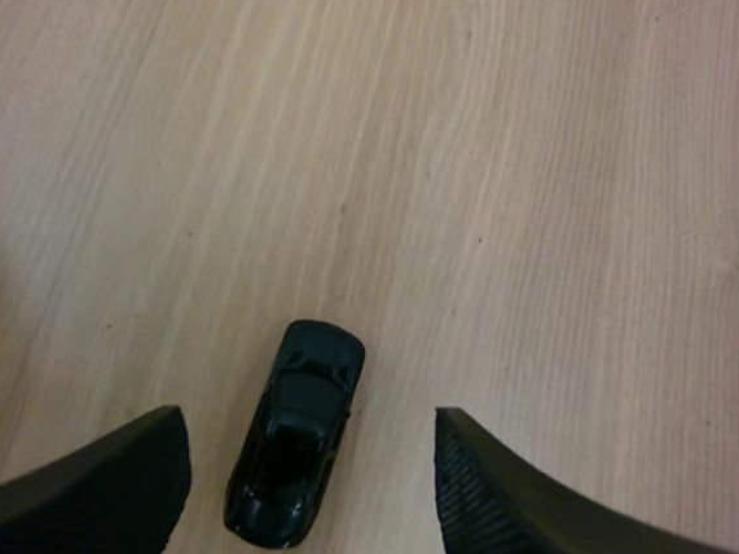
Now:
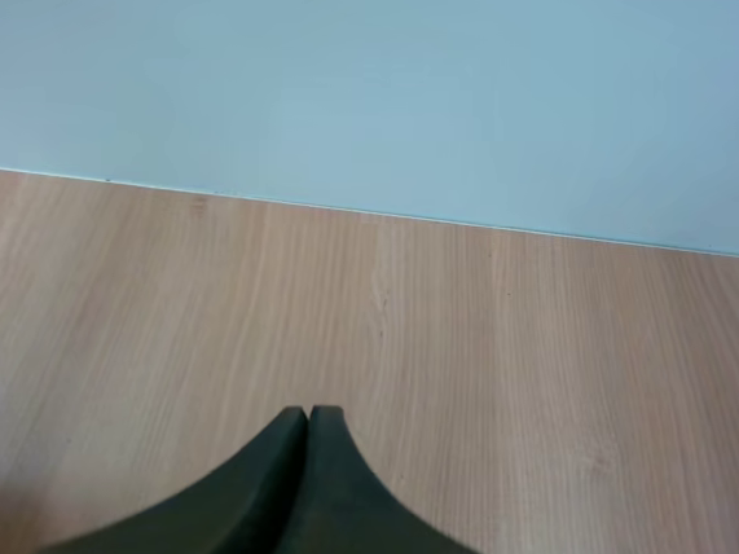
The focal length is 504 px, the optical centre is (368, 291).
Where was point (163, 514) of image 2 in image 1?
on the gripper
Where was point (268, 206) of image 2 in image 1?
out of view
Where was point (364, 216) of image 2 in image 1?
out of view
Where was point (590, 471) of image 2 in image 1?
[723, 277]
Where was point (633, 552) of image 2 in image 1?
out of view
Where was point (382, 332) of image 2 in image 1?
[471, 31]
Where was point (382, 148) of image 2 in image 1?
out of view
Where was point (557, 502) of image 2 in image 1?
[675, 309]
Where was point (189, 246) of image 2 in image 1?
out of view
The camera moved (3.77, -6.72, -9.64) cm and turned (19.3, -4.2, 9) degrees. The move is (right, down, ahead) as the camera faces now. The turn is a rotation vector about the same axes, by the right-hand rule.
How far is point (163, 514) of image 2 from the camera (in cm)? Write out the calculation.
Same point in image 1: it moves with the camera, so can't triangulate
Estimated depth ~ 6.4 cm
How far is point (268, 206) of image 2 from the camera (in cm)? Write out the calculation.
Same point in image 1: out of view, so can't triangulate
Estimated depth ~ 37.2 cm
